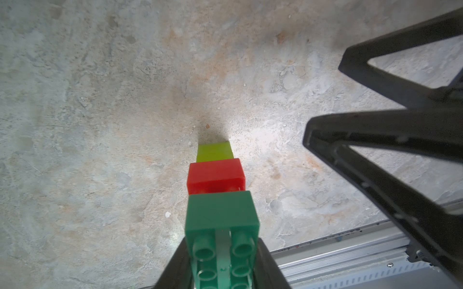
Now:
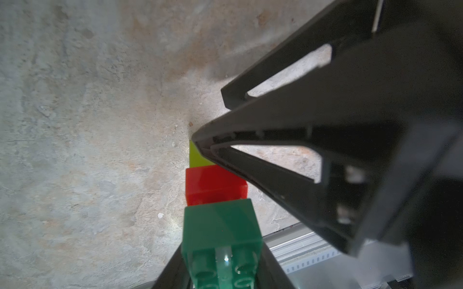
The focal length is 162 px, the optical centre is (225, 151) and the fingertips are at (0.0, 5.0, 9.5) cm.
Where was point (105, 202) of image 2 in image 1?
[118, 194]
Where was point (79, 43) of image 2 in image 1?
[123, 47]
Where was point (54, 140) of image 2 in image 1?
[85, 129]
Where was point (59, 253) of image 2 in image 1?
[67, 241]
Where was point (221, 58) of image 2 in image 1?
[241, 69]
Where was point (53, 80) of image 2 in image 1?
[96, 75]
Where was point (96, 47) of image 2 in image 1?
[136, 51]
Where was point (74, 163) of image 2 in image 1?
[98, 152]
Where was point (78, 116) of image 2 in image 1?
[109, 109]
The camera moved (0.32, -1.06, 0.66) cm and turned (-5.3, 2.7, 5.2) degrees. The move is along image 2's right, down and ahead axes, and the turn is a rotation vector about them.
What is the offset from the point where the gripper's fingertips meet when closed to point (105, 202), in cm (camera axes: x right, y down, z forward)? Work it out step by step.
Same point in image 1: (118, 194)
Lens distortion: small
With the camera's turn undone = (118, 194) rotated by (5.3, -2.7, -5.2) degrees = (113, 189)
Parallax in y = 189 - 202 = -13 px
Pixels from centre = 189 - 151 = 38 px
Depth = (focal length * move down - pixels from centre * move ahead) / parallax = (162 * (-1.06) - 38 * 0.66) / (-13) = (-171.72 - 25.08) / (-13) = -196.8 / (-13) = 15.1 cm
Right of the camera ≈ -11.1 cm
Down from the camera ≈ 4.4 cm
Offset = (right, down, depth) - fingertips = (-11.1, 4.4, 15.1) - (0.0, 5.0, 9.5) = (-11.1, -0.6, 5.6) cm
Would closing now pinch that exact spot? no
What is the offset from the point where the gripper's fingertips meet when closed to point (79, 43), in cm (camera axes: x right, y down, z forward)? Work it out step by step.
Same point in image 1: (123, 47)
Lens distortion: small
With the camera's turn undone = (123, 47) rotated by (5.3, -2.7, -5.2) degrees = (94, 32)
Parallax in x = 94 - 79 = 15 px
Pixels from centre = 94 - 225 = -131 px
Depth = (focal length * move right - pixels from centre * move ahead) / parallax = (162 * 0.32 - (-131) * 0.66) / 15 = (51.84 - (-86.46)) / 15 = 138.3 / 15 = 9.2 cm
Right of the camera ≈ -8.2 cm
Down from the camera ≈ -5.8 cm
Offset = (right, down, depth) - fingertips = (-8.2, -5.8, 9.2) - (0.0, 5.0, 9.5) = (-8.2, -10.8, -0.3) cm
Would closing now pinch that exact spot? no
